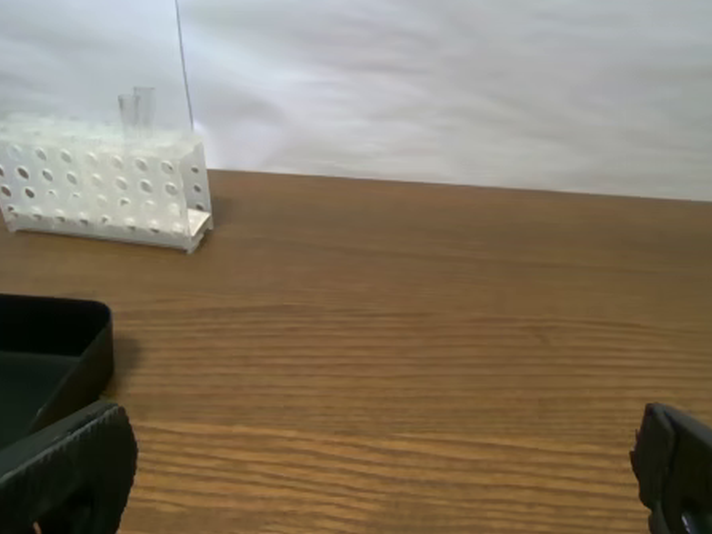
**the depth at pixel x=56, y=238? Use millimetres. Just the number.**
489

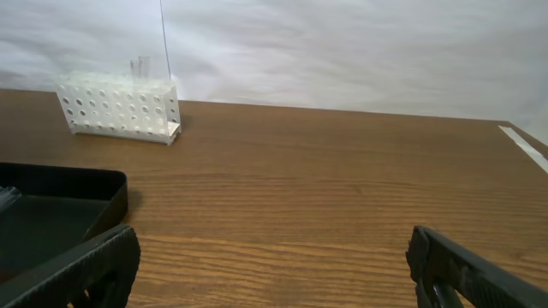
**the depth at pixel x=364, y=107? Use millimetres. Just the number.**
639

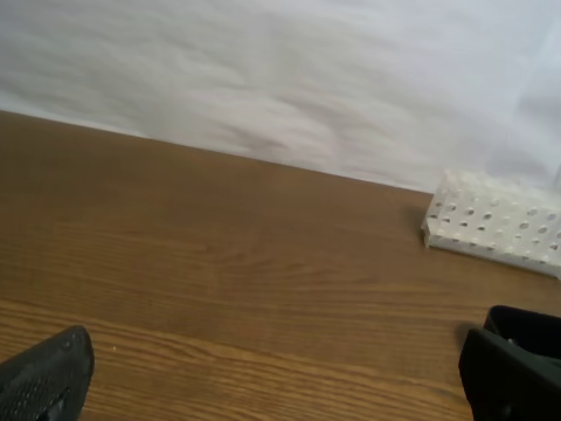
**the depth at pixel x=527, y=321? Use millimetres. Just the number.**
341

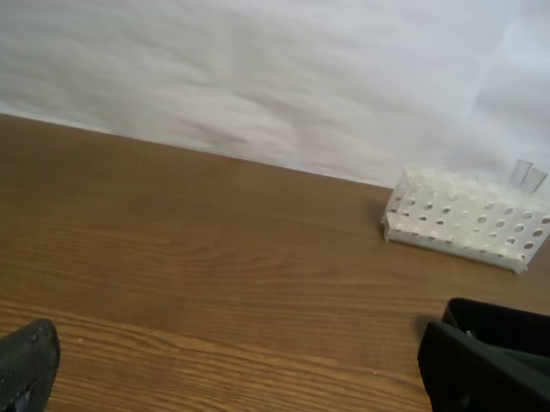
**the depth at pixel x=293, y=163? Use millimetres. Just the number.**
648

